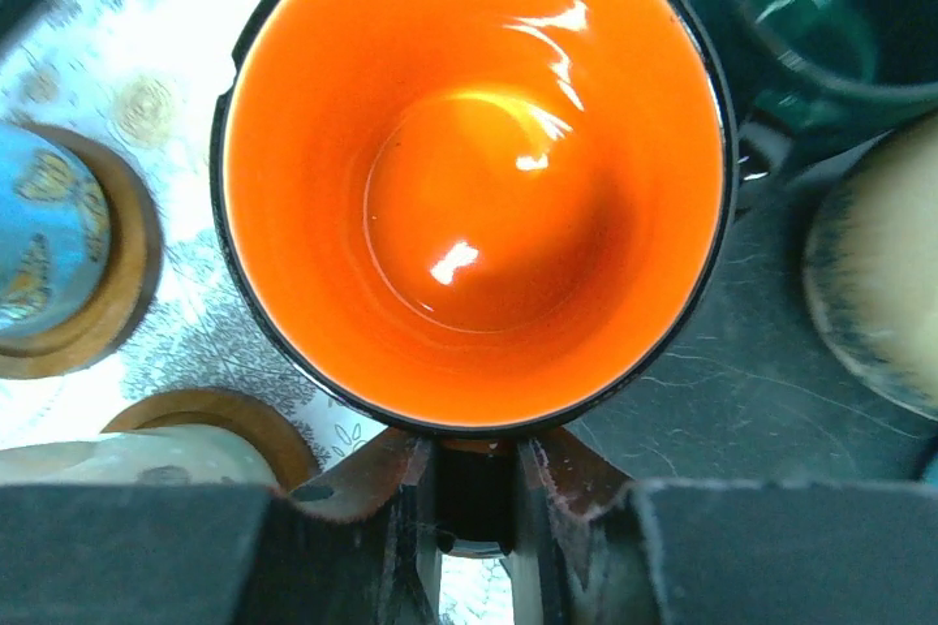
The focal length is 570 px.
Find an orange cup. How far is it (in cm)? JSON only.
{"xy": [472, 159], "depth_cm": 13.6}
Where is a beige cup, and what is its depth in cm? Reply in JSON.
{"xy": [917, 241], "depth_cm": 14.1}
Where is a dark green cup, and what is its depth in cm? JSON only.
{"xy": [886, 42], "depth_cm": 20.1}
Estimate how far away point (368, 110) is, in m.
0.125
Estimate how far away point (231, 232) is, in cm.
9.8
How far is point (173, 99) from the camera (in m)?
0.244
